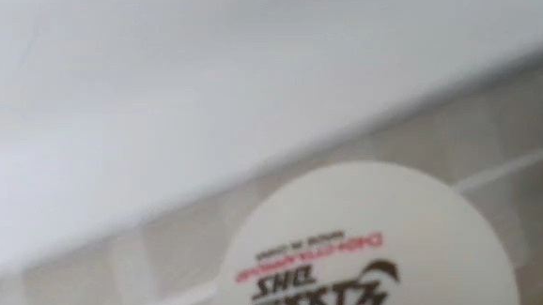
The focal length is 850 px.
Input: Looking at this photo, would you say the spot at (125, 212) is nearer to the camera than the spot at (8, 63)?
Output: no
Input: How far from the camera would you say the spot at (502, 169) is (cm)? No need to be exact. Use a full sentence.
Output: The spot at (502, 169) has a depth from the camera of 32 cm.
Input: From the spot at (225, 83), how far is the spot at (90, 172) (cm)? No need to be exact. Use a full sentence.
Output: The real-world distance between the spot at (225, 83) and the spot at (90, 172) is approximately 6 cm.
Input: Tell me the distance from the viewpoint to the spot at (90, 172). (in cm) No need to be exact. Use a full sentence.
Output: Seen from the camera, the spot at (90, 172) lies at a depth of 32 cm.
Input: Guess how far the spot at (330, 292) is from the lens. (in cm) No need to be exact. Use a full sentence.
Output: The spot at (330, 292) sits 10 cm from the camera.
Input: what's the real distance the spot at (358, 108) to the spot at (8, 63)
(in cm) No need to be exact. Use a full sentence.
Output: The distance of the spot at (358, 108) from the spot at (8, 63) is about 12 cm.
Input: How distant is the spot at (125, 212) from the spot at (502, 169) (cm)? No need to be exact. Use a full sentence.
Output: A string stretched from the spot at (502, 169) to the spot at (125, 212) would measure 14 cm.
